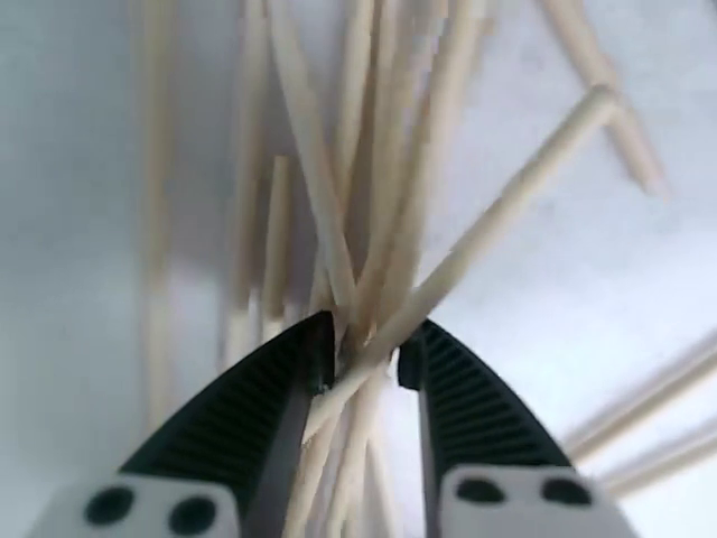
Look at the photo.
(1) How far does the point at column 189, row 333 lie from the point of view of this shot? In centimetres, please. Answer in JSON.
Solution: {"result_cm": 13.3}
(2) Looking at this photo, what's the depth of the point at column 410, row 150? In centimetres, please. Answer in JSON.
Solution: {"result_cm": 11.6}
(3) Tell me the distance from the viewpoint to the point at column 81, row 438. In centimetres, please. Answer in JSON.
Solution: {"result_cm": 14.7}
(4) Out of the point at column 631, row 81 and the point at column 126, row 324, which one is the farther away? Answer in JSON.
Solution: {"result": "point at column 126, row 324"}
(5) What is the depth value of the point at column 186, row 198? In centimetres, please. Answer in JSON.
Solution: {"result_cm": 11.9}
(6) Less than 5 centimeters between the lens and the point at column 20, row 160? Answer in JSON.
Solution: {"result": false}
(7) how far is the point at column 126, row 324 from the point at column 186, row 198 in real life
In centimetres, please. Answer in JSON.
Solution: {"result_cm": 3.9}
